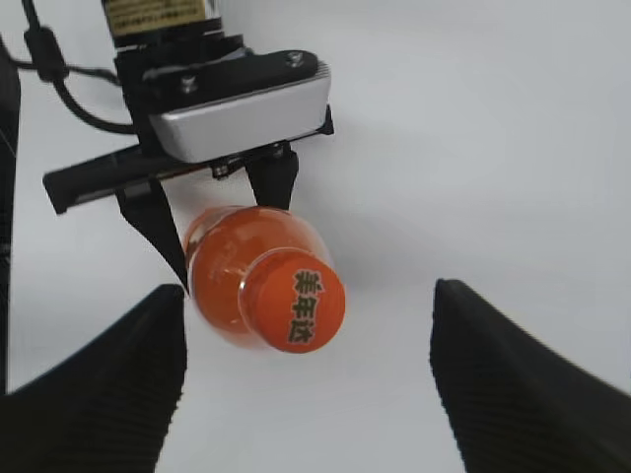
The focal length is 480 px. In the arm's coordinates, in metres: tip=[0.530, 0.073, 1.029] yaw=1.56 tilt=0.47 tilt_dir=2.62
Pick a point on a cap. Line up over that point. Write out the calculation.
Cap: at (296, 301)
Going straight down, the gripper lands at: (294, 303)
Offset right in the image ≈ 0.000 m
Offset up in the image ≈ 0.000 m
Image right, in the arm's axes = (cos(yaw), sin(yaw)) = (cos(1.56), sin(1.56)) = (0.011, 1.000)
Image up, in the arm's axes = (-sin(yaw), cos(yaw)) = (-1.000, 0.011)
Move = offset right × image right + offset up × image up = 0.000 × (0.011, 1.000) + 0.000 × (-1.000, 0.011) = (0.000, 0.000) m
Target = tip + move = (0.530, 0.073) + (0.000, 0.000) = (0.530, 0.073) m
Length of the move = √(0.000² + 0.000²) = 0.000 m
Lined up before moving (within 0.02 m)? 0.000 < 0.02, so yes
